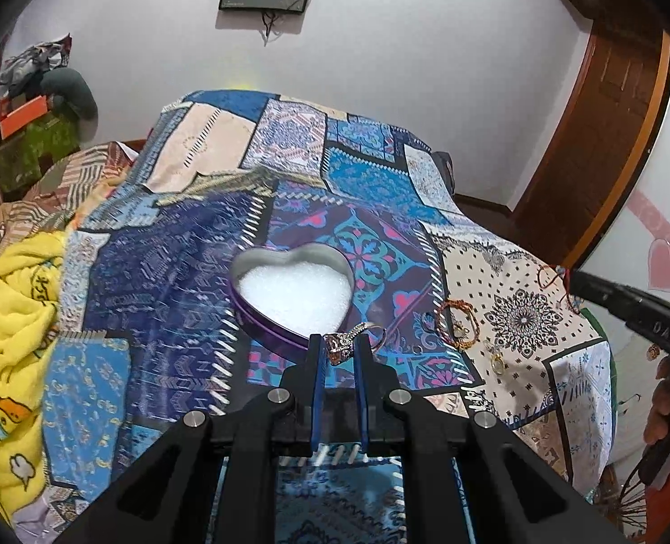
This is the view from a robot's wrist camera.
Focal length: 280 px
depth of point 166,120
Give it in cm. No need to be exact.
44 cm

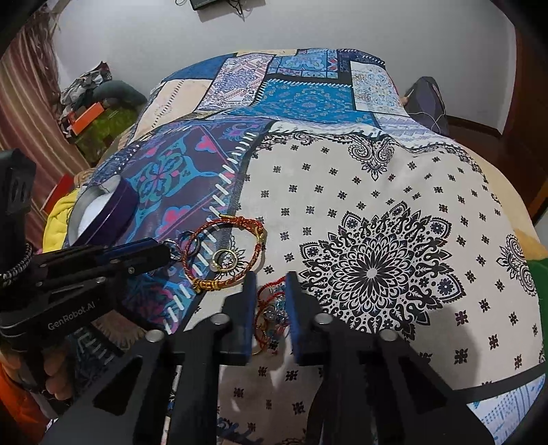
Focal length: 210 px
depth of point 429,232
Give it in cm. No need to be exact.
9 cm

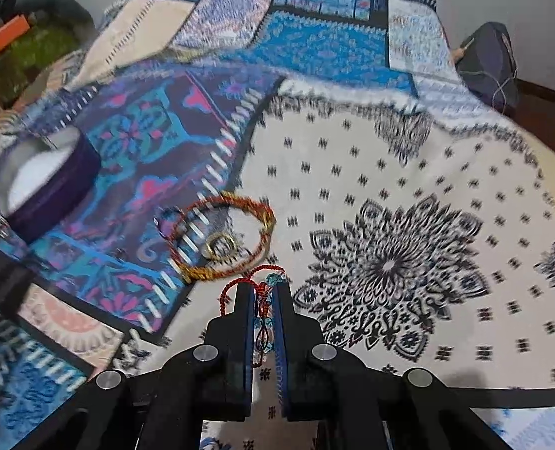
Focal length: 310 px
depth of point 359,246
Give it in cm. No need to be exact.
17 cm

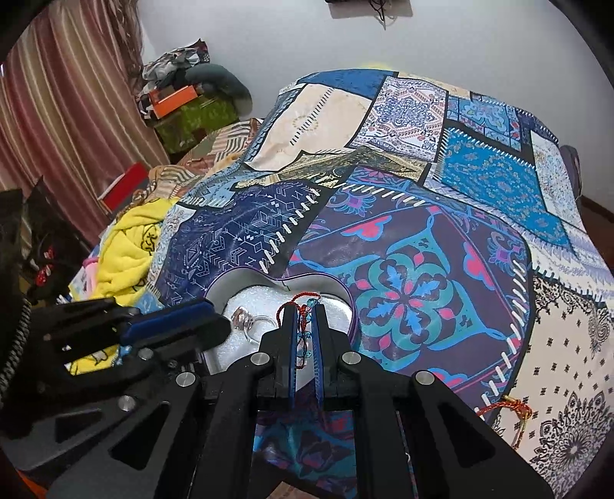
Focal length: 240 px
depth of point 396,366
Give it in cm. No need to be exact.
12 cm

